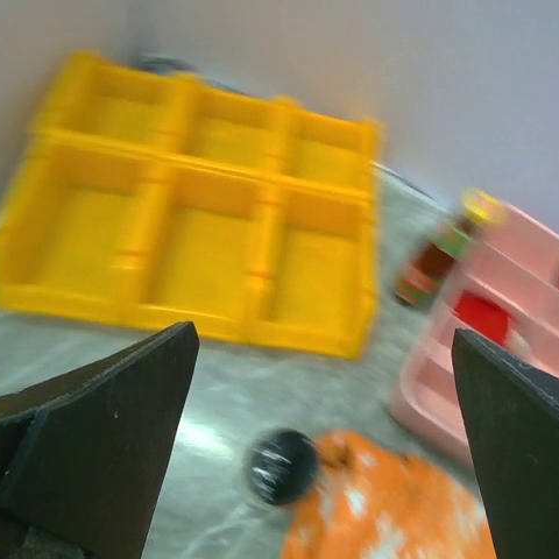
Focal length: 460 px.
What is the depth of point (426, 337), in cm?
47.1
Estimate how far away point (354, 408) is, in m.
0.502
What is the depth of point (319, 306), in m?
0.542
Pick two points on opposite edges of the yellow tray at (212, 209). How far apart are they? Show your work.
Actual size ≈ 36.7 cm
Opposite edges: (17, 177), (375, 229)
Size in the image = sqrt((375 - 17)^2 + (229 - 177)^2) = 362 px
